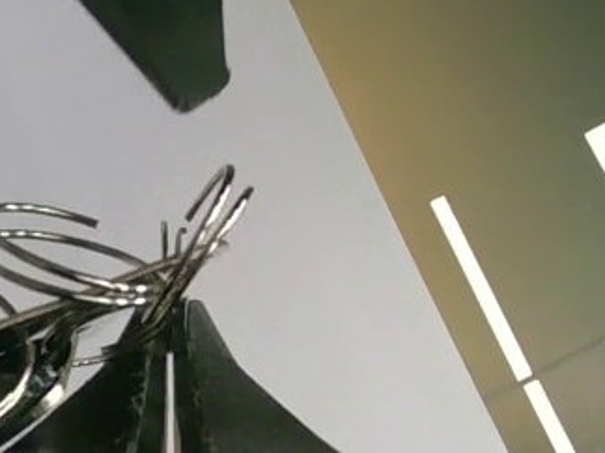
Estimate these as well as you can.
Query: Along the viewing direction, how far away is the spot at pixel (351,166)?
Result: 95.8cm
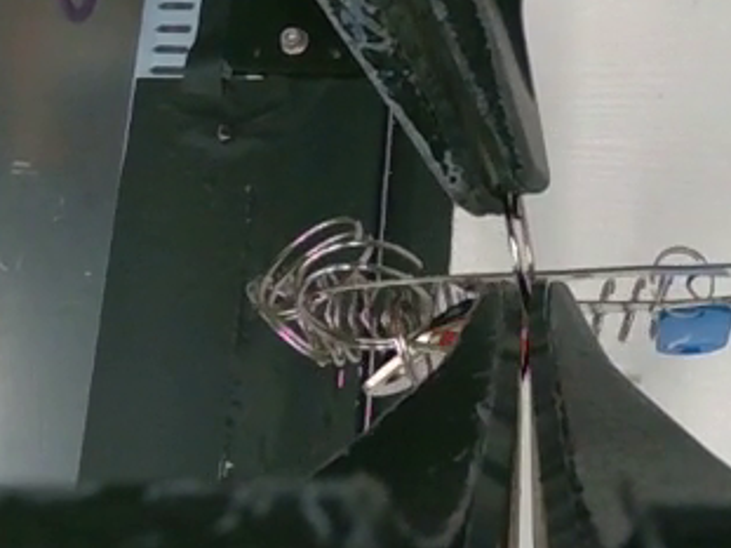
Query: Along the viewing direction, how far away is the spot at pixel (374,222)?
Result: 48.4cm
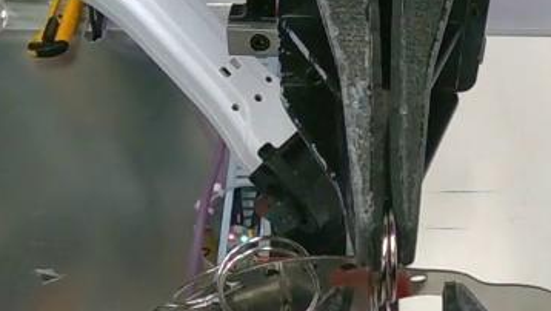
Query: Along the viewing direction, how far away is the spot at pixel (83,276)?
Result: 63.1cm
